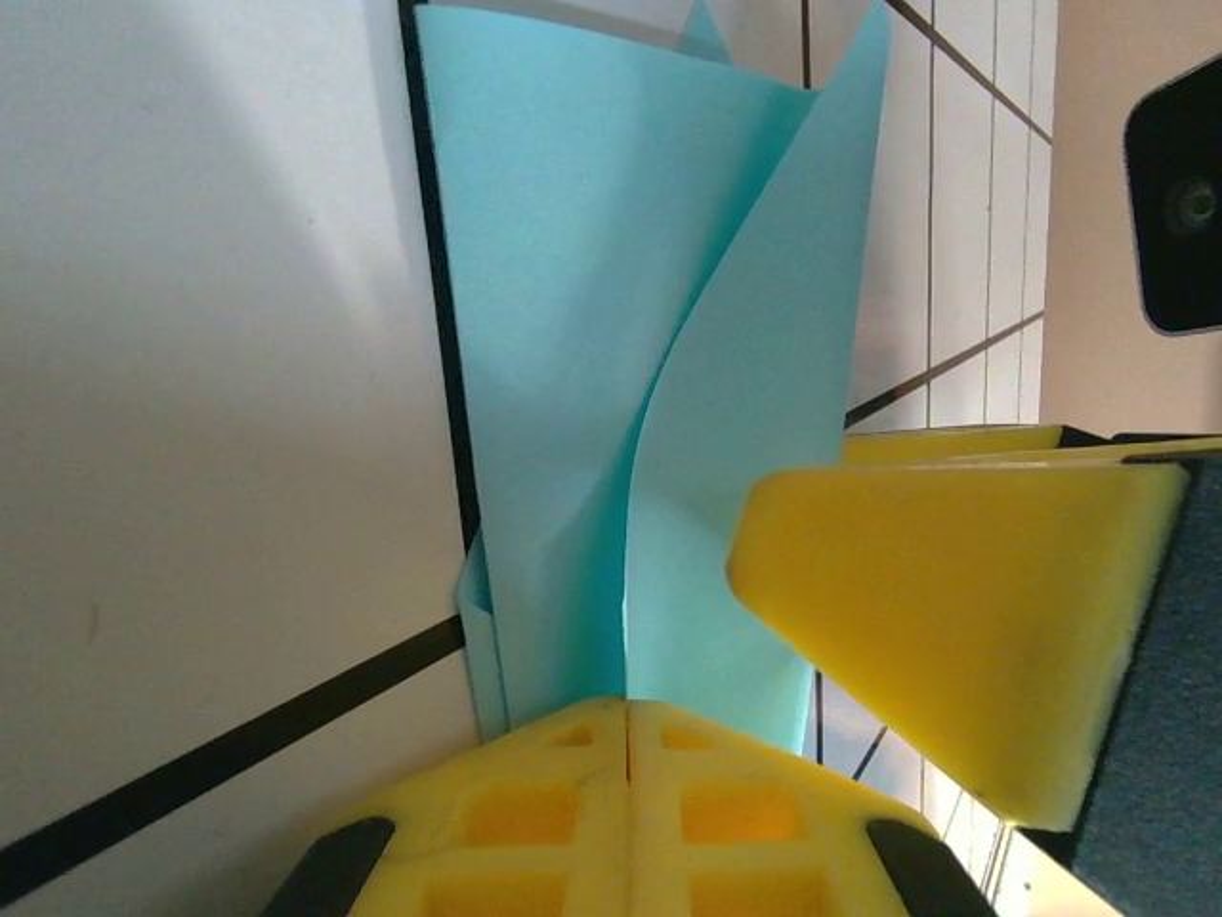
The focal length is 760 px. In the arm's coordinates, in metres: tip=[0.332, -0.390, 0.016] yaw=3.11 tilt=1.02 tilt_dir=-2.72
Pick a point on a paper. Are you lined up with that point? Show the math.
Paper: at (573, 344)
Going straight down, the gripper lands at: (618, 738)
Error right in the image ≈ -0.003 m
Error up in the image ≈ 0.048 m
Image right, in the arm's axes = (cos(yaw), sin(yaw)) = (cos(3.11), sin(3.11)) = (-1.000, 0.032)
Image up, in the arm's axes = (-sin(yaw), cos(yaw)) = (-0.032, -1.000)
Move = error right × image right + error up × image up = -0.003 × (-1.000, 0.032) + 0.048 × (-0.032, -1.000) = (0.001, -0.048) m
Goal = tip + move = (0.332, -0.390) + (0.001, -0.048) = (0.333, -0.438) m
Distance to move = √(0.001² + (-0.048)²) = 0.048 m
Lined up (within 0.02 m)? 0.048 ≥ 0.02, so no
